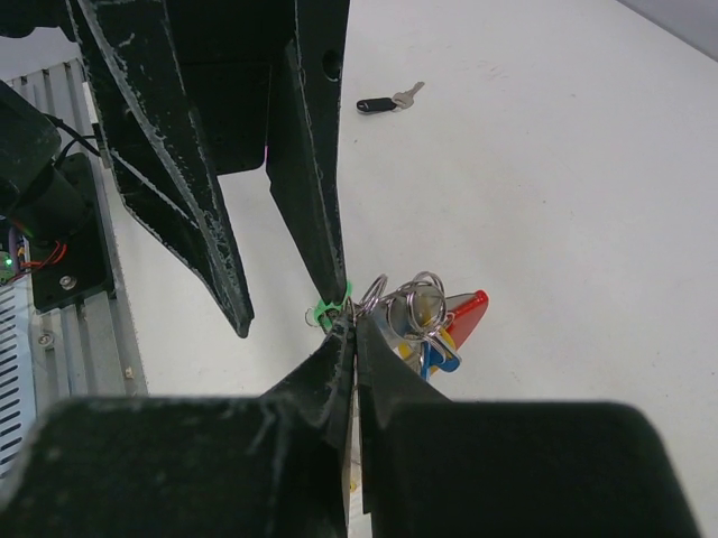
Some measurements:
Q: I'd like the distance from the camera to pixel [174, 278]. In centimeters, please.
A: 40.9 centimeters
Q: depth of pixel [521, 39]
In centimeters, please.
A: 55.6 centimeters
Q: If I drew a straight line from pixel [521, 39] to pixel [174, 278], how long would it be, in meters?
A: 0.509 meters
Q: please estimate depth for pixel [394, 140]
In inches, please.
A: 18.9 inches
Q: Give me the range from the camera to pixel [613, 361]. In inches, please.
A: 13.3 inches
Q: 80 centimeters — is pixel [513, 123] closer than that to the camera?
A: yep
